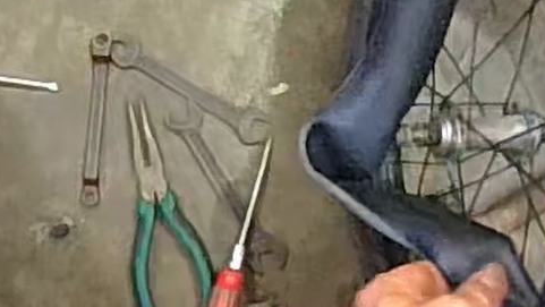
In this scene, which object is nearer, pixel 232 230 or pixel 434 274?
pixel 434 274

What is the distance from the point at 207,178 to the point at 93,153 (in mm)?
97

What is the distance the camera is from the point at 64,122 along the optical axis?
696mm

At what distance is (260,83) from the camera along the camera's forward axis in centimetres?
72.0

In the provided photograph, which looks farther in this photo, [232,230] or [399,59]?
[232,230]

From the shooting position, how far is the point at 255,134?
28.12 inches

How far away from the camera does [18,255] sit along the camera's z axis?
68.8 centimetres

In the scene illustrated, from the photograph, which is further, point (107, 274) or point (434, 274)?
point (107, 274)

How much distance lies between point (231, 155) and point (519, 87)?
0.253 meters

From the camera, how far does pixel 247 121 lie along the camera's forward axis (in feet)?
2.343

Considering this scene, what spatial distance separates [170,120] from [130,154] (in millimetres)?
43

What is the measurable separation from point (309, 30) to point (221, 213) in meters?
0.175

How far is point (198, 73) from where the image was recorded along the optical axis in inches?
28.13

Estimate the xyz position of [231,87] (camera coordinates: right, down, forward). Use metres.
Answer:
(-0.035, -0.056, 0.716)

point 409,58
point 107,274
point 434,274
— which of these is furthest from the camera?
point 107,274

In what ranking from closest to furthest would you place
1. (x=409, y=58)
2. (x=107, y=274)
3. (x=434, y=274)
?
(x=434, y=274)
(x=409, y=58)
(x=107, y=274)

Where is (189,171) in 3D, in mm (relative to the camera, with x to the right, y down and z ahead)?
(-69, 15, 701)

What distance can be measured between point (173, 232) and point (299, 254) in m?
0.111

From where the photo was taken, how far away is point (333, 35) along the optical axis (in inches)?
28.62

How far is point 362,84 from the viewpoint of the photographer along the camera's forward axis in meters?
0.548

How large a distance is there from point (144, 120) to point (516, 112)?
0.984 feet

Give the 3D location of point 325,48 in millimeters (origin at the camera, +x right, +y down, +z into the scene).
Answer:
(46, -90, 727)

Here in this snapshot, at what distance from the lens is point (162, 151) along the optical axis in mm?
697
